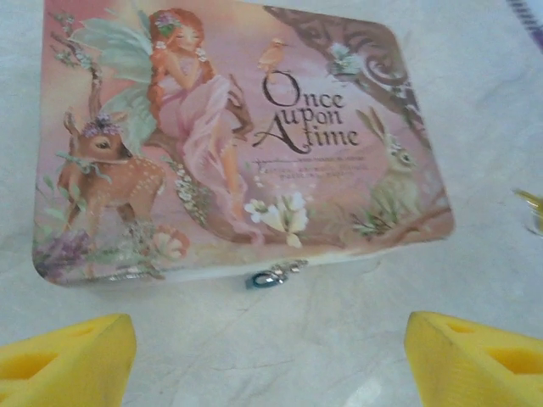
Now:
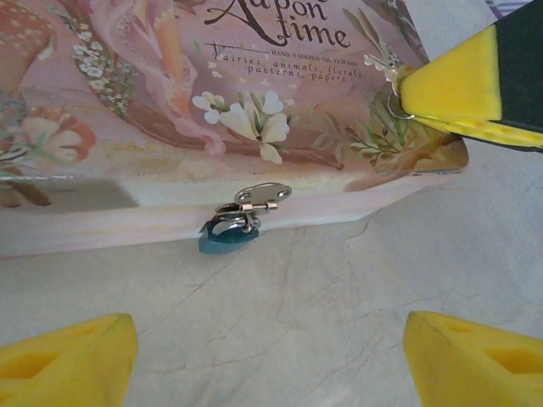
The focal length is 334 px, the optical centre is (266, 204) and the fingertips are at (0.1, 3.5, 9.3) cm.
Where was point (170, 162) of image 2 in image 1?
[230, 253]
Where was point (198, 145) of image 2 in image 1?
[247, 239]
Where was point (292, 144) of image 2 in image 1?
[309, 232]
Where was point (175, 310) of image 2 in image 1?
[229, 327]
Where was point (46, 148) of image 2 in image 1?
[165, 252]
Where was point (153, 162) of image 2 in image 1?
[221, 254]
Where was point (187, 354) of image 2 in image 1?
[236, 358]
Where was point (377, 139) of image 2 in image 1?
[374, 220]
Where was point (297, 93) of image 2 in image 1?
[315, 191]
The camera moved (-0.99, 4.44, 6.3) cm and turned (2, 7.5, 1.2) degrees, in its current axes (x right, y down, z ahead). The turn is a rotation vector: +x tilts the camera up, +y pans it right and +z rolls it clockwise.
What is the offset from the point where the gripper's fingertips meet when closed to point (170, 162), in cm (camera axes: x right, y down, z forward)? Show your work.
Same point in image 1: (230, 253)
Lens distortion: small
Corrected for the turn = (230, 253) rotated by (-2, -7.5, -1.2) degrees = (186, 267)
Parallax in y = 267 - 162 = 105 px
Pixels from centre = 267 - 204 = 63 px
Depth = (focal length * move down - pixels from centre * move ahead) / parallax = (334 * 4.44 - 63 * 6.3) / 105 = (1482.96 - 396.9) / 105 = 1086.06 / 105 = 10.3 cm
Right of the camera = (x - centre x) * depth / focal length = (170 - 266) * 10.3 / 334 = -3.0 cm
Down from the camera = (y - centre y) * depth / focal length = (162 - 204) * 10.3 / 334 = -1.3 cm
Offset = (right, down, depth) - fingertips = (-3.0, -1.3, 10.3) - (0.1, 3.5, 9.3) = (-3.1, -4.8, 1.0) cm
Between the fingers? no
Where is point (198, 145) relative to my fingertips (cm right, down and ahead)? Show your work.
Same point in image 1: (247, 239)
Lens distortion: small
Corrected for the turn = (247, 239) rotated by (-2, -7.5, -1.2) degrees = (203, 252)
Parallax in y = 252 - 145 = 107 px
Pixels from centre = 252 - 204 = 48 px
Depth = (focal length * move down - pixels from centre * move ahead) / parallax = (334 * 4.44 - 48 * 6.3) / 107 = (1482.96 - 302.4) / 107 = 1180.56 / 107 = 11.0 cm
Right of the camera = (x - centre x) * depth / focal length = (198 - 266) * 11.0 / 334 = -2.2 cm
Down from the camera = (y - centre y) * depth / focal length = (145 - 204) * 11.0 / 334 = -1.9 cm
Offset = (right, down, depth) - fingertips = (-2.2, -1.9, 11.0) - (0.1, 3.5, 9.3) = (-2.3, -5.4, 1.7) cm
Between the fingers? no
